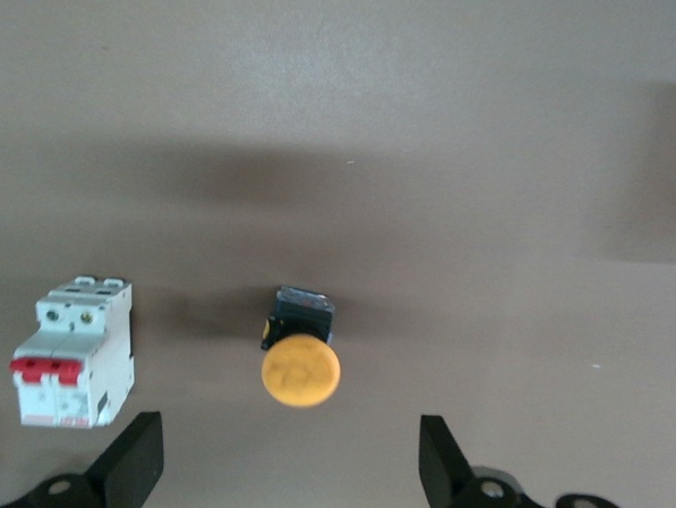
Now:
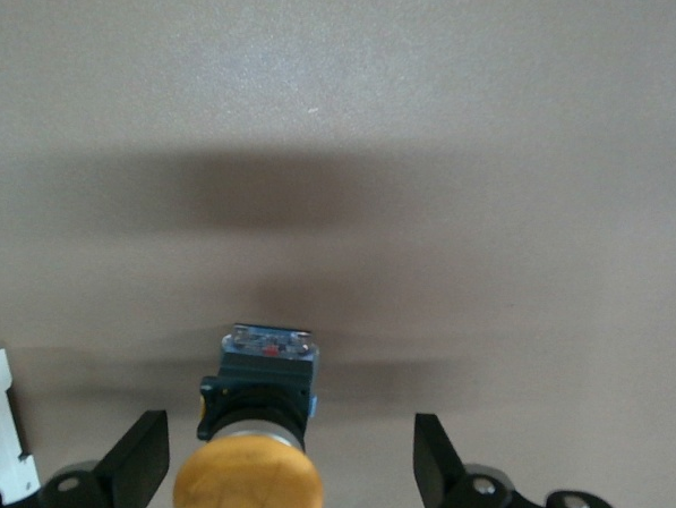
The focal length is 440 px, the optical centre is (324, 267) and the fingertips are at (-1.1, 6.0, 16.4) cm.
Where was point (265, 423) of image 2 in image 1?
[311, 335]
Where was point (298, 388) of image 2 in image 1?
[323, 324]
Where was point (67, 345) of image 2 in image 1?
[172, 286]
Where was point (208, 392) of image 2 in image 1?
[272, 321]
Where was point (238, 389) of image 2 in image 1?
[289, 321]
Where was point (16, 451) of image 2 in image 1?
[128, 352]
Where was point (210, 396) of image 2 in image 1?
[273, 323]
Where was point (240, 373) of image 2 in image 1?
[289, 312]
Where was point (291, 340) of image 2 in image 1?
[317, 299]
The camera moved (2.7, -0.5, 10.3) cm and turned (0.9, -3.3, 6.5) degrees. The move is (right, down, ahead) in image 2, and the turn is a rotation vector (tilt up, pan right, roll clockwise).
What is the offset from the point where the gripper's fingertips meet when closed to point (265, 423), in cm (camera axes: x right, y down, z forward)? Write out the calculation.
In image 1: (311, 335)
Lens distortion: small
With the camera's turn undone = (311, 335) rotated by (-0.9, 3.3, -6.5) degrees = (344, 342)
Parallax in y = 342 − 423 = -81 px
Pixels from centre = 342 − 267 = 75 px
Depth = (focal length × move down − pixels from centre × move ahead) ÷ parallax = (440 × (-0.5) − 75 × 10.3) ÷ (-81) = (-220 − 772.5) ÷ (-81) = -992.5 ÷ (-81) = 12.3 cm
Right of the camera = (x − centre x) × depth ÷ focal length = (265 − 324) × 12.3 ÷ 440 = -1.6 cm
Down from the camera = (y − centre y) × depth ÷ focal length = (423 − 267) × 12.3 ÷ 440 = 4.4 cm
Offset = (right, down, depth) − fingertips = (-1.6, 4.4, 12.3) − (-1.1, 6.0, 16.4) = (-0.5, -1.6, -4.1) cm
Is that point where the fingertips would close? no
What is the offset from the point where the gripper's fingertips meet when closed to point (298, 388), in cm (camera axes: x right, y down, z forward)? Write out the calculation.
In image 1: (323, 324)
Lens distortion: small
With the camera's turn undone = (323, 324) rotated by (-0.9, 3.3, -6.5) degrees = (355, 329)
Parallax in y = 329 − 388 = -59 px
Pixels from centre = 329 − 267 = 62 px
Depth = (focal length × move down − pixels from centre × move ahead) ÷ parallax = (440 × (-0.5) − 62 × 10.3) ÷ (-59) = (-220 − 638.6) ÷ (-59) = -858.6 ÷ (-59) = 14.6 cm
Right of the camera = (x − centre x) × depth ÷ focal length = (298 − 324) × 14.6 ÷ 440 = -0.9 cm
Down from the camera = (y − centre y) × depth ÷ focal length = (388 − 267) × 14.6 ÷ 440 = 4.0 cm
Offset = (right, down, depth) − fingertips = (-0.9, 4.0, 14.6) − (-1.1, 6.0, 16.4) = (0.2, -2.0, -1.8) cm
Is that point where the fingertips would close? no
